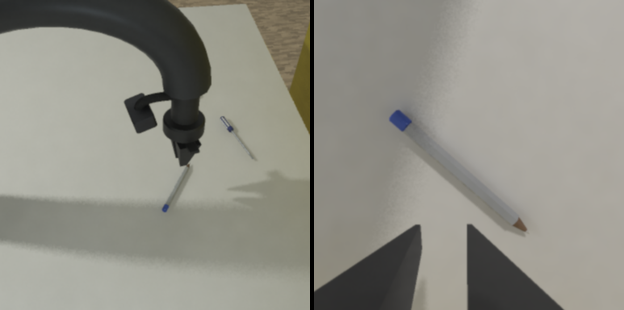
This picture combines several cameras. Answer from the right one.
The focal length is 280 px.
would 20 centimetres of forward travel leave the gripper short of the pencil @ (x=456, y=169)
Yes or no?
No.
